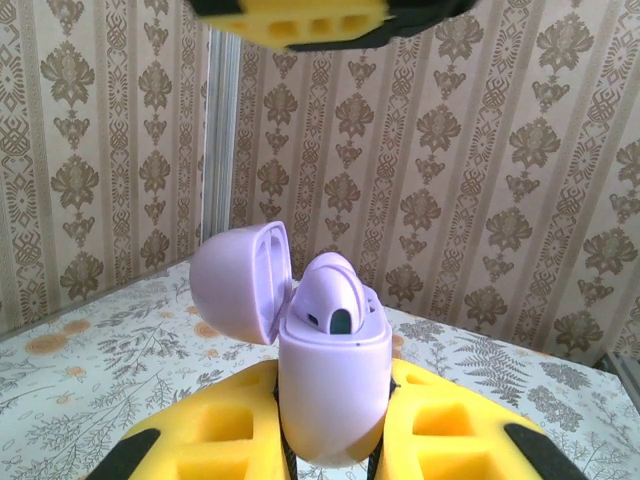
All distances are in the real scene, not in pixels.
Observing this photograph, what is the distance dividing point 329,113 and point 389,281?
31.7 centimetres

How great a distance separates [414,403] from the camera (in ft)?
0.229

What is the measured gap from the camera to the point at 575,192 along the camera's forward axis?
1.853ft

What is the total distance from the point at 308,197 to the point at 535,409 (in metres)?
0.481

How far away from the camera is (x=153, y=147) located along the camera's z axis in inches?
24.68

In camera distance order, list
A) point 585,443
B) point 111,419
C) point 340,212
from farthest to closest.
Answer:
point 340,212, point 585,443, point 111,419

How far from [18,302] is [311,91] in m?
0.531

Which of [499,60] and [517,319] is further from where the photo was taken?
[517,319]

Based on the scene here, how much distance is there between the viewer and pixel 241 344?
493mm

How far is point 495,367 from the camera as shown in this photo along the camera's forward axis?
523 millimetres

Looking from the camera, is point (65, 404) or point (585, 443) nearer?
point (65, 404)

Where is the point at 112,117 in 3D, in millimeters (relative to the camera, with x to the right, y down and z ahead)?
(-297, -173, 544)

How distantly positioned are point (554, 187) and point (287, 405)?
2.051ft

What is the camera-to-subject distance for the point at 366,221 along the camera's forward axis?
69.9 centimetres

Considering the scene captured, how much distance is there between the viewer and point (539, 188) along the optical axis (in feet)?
1.907

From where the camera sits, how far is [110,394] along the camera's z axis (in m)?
0.384

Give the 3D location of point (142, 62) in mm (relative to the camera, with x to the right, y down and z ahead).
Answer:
(-266, -262, 568)
